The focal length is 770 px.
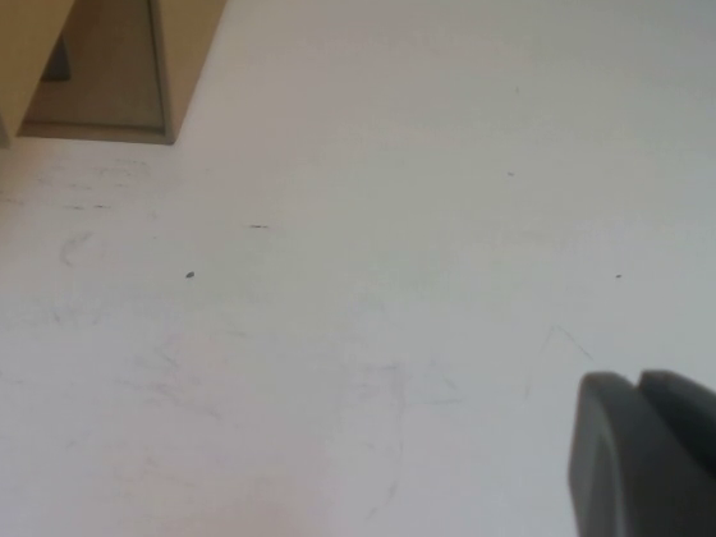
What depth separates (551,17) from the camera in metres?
0.579

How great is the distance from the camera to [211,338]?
12.19 inches

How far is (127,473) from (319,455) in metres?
0.065

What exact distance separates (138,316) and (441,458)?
0.136 m

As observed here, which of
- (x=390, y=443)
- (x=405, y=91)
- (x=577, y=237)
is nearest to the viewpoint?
(x=390, y=443)

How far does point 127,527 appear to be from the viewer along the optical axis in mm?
244

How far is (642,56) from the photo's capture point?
53.3 cm

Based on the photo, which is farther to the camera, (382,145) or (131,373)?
(382,145)

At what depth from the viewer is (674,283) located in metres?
0.352

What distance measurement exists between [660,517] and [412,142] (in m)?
0.396

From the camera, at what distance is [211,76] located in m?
0.482

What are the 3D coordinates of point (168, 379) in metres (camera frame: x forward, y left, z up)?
(0.292, 0.072, -0.042)

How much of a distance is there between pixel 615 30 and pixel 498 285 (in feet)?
1.017

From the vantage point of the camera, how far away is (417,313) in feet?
1.072

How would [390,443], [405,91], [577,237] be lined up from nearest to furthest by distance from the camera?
[390,443] → [577,237] → [405,91]

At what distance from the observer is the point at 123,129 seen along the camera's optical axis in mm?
418

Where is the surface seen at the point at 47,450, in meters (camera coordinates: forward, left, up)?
(0.265, 0.107, -0.063)

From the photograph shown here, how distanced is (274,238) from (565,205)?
149mm

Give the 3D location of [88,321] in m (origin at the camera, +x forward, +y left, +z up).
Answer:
(0.313, 0.110, -0.022)

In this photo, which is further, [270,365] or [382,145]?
[382,145]

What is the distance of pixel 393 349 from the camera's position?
31.0 cm

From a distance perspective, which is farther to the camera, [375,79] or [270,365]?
[375,79]
